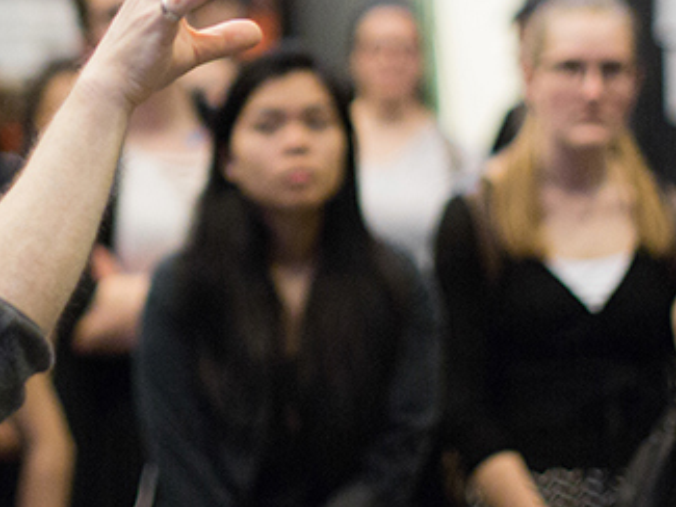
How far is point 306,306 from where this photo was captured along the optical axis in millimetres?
3063

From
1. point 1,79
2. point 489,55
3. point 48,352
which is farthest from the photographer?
point 489,55

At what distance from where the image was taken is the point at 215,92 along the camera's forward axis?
4.21m

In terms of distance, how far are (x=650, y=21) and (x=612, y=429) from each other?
323 centimetres

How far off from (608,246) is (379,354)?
0.55 m

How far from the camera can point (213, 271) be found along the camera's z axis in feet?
10.0

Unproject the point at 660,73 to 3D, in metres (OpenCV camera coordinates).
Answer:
(1.14, -0.65, 6.03)

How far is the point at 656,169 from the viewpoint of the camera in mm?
6026

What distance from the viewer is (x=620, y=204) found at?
3.37 meters

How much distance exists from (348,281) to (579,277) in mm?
459

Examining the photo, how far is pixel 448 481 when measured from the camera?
10.8 feet

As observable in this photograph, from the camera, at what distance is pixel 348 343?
3.02 metres

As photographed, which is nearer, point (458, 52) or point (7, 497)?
point (7, 497)

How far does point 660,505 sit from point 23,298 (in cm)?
148

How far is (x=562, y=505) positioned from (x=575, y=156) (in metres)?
0.72

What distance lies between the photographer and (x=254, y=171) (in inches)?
122

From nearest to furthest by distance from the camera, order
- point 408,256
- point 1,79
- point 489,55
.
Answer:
point 408,256 < point 1,79 < point 489,55

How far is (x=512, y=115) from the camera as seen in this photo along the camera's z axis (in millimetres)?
4298

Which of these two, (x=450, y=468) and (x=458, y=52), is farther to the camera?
(x=458, y=52)

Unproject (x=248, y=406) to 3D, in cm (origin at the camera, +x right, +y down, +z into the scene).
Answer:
(-16, 27, 295)

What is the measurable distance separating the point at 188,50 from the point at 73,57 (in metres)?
3.18

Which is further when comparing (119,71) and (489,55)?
(489,55)

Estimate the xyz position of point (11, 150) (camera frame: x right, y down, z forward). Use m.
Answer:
(-1.08, -0.34, 5.30)
